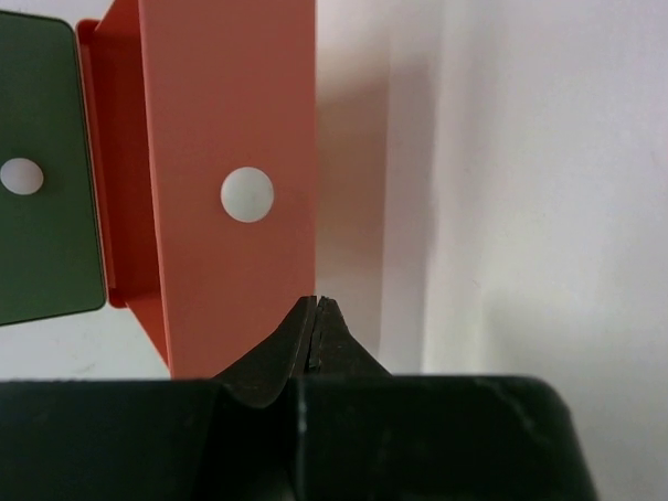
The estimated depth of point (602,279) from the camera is 138 mm.
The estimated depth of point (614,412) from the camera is 138 mm.
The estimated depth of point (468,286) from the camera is 192 mm.
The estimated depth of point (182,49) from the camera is 153 mm.
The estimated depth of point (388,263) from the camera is 250 mm.
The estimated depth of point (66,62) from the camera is 264 mm.
